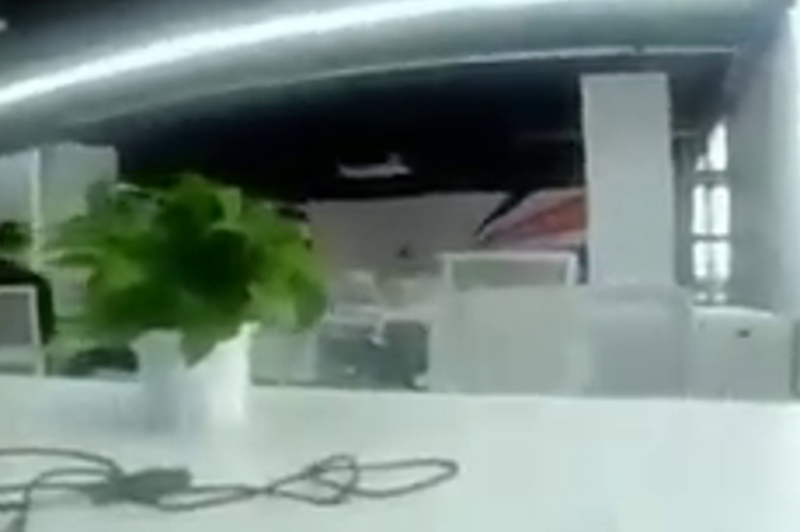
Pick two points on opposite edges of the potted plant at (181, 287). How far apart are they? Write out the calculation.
True size ≈ 23.5 cm
Opposite edges: (129, 346), (259, 201)
Apparent size = √((259 - 129)² + (346 - 201)²) = 195 px
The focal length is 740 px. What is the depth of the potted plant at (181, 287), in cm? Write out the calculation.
Depth = focal length × true size / apparent size = 740 × 23.5 / 195 = 89.2 cm
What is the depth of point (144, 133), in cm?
512.4
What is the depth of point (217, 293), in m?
0.84
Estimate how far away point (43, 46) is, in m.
4.01
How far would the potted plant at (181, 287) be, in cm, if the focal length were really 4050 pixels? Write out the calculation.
Depth = focal length × true size / apparent size = 4050 × 23.5 / 195 = 488.1 cm
